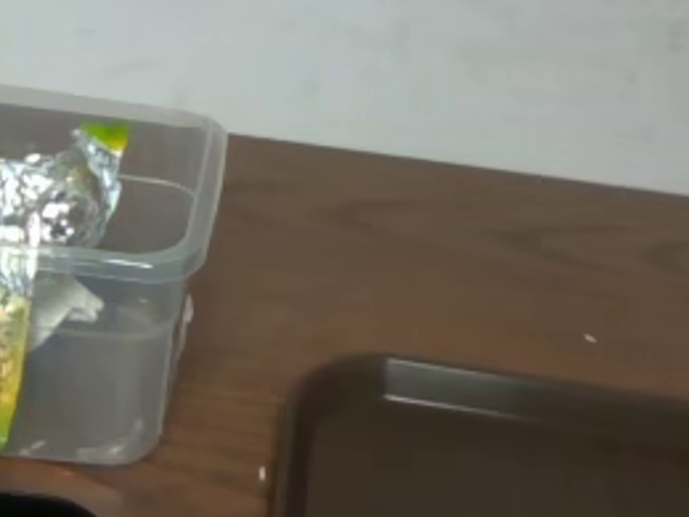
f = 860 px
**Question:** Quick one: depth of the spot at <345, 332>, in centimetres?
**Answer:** Close to 42.9 cm.

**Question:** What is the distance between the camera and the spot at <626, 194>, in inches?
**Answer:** Close to 25.3 in.

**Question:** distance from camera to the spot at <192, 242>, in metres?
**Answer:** Maybe 0.282 m.

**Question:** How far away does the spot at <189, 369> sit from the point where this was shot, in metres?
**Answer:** Somewhere near 0.383 m.

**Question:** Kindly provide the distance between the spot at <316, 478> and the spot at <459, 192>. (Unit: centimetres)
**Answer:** I get 30.7 cm.

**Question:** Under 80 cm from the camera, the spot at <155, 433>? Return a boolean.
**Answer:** true

